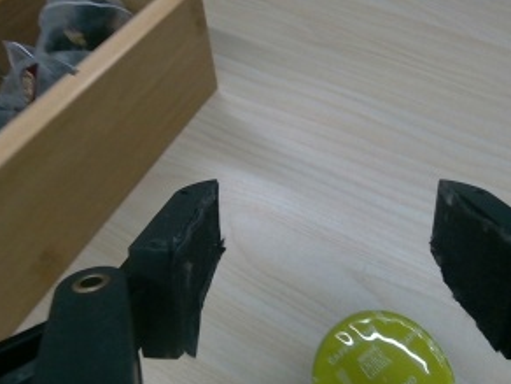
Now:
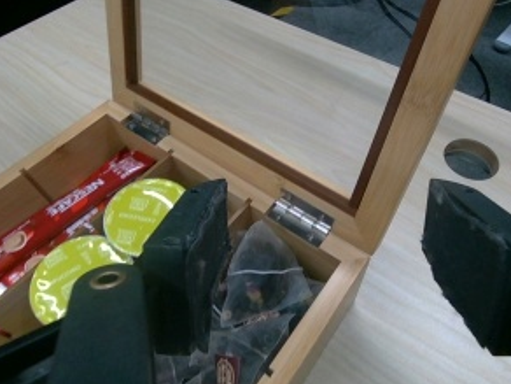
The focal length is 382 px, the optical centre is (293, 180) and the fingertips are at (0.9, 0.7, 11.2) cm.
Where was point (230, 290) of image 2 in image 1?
[45, 31]
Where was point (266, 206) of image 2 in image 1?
out of view
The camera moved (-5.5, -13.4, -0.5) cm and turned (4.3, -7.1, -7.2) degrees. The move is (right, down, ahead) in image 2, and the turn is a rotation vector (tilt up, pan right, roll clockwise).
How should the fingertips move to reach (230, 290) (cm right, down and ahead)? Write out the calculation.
In image 1: (45, 31)
Lens distortion: small
Corrected for the turn = (45, 31) rotated by (-4.3, 7.1, 7.2) degrees = (130, 47)
Shift in y = 47 - 290 = -243 px
Pixels from centre = 47 - 180 = -133 px
Depth = (focal length * move down - pixels from centre * move ahead) / shift = (382 * (-13.4) - (-133) * (-0.5)) / (-243) = (-5118.8 - 66.5) / (-243) = -5185.3 / (-243) = 21.3 cm
Right of the camera = (x - centre x) * depth / focal length = (230 - 293) * 21.3 / 382 = -3.5 cm
Down from the camera = (y - centre y) * depth / focal length = (290 - 180) * 21.3 / 382 = 6.1 cm
From the fingertips = (right, down, depth) - fingertips = (-3.5, 6.1, 21.3) - (0.9, 0.7, 11.2) = (-4.4, 5.4, 10.1) cm
Would the fingertips close on that exact spot? no
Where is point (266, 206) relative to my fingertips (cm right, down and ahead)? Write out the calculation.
In image 1: out of view, so can't triangulate
Depth by eye ≈ 23.5 cm
Right of the camera = (x - centre x) * depth / focal length = (266 - 293) * 23.5 / 382 = -1.7 cm
Down from the camera = (y - centre y) * depth / focal length = (206 - 180) * 23.5 / 382 = 1.6 cm
From the fingertips = (right, down, depth) - fingertips = (-1.7, 1.6, 23.5) - (0.9, 0.7, 11.2) = (-2.6, 0.9, 12.3) cm
Would the fingertips close on that exact spot? no
